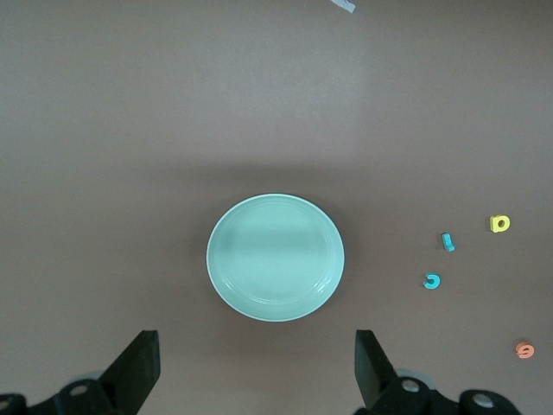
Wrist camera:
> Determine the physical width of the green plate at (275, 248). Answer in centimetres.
roughly 19.5 centimetres
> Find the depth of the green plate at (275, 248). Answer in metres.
roughly 0.495 metres
